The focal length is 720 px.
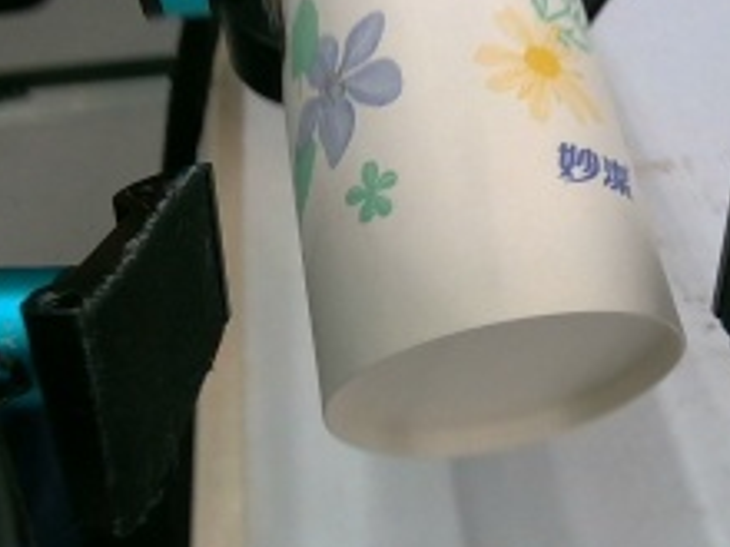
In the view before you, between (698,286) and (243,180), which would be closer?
(698,286)

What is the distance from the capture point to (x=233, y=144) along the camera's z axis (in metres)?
0.297

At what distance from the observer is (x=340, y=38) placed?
116 mm

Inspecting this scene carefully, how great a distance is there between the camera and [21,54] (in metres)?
1.506

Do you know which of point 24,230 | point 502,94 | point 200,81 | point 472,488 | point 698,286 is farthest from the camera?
point 24,230

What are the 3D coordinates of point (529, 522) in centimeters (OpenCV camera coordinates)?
(4.2, 6.4, 18.4)

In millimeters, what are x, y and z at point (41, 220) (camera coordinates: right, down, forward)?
(-533, -89, 1226)

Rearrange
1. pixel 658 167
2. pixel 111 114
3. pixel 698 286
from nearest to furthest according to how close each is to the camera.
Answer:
1. pixel 698 286
2. pixel 658 167
3. pixel 111 114

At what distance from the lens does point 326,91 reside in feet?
0.375

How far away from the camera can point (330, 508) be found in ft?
0.633

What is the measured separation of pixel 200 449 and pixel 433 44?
0.143 m

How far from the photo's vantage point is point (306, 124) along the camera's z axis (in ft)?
0.381

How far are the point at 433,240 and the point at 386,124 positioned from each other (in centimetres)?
2.8

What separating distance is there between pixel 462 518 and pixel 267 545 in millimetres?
51

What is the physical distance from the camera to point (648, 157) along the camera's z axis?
265 millimetres

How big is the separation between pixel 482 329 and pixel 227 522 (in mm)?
138

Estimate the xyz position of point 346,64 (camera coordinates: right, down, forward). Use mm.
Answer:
(-3, -33, 113)

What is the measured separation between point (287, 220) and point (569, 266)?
0.193m

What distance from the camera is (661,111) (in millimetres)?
281

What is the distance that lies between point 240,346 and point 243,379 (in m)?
0.013

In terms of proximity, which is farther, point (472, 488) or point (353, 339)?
point (472, 488)

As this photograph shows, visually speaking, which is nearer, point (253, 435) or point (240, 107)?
point (253, 435)

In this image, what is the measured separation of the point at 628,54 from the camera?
309 mm
